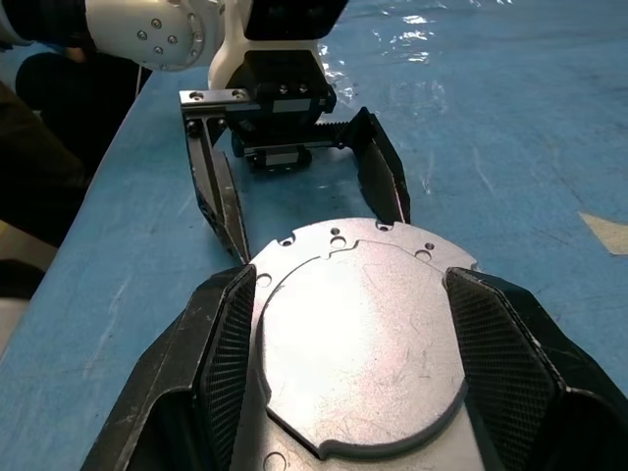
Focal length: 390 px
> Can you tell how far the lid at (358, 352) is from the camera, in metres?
roughly 0.09 metres
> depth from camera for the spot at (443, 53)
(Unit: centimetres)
roughly 35 centimetres
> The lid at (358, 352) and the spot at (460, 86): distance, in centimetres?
roughly 28 centimetres
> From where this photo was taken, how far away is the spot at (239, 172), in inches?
roughly 9 inches
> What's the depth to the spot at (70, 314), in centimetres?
roughly 18 centimetres
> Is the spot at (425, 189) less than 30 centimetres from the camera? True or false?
true
